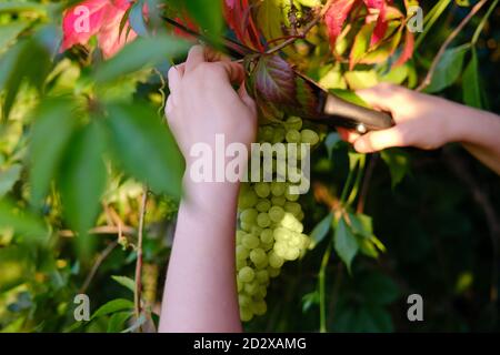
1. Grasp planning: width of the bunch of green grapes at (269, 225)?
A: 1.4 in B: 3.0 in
B
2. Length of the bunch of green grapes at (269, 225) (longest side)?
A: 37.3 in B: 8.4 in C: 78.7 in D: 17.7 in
B
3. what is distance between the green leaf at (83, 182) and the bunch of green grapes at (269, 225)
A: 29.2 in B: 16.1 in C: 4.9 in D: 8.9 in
B
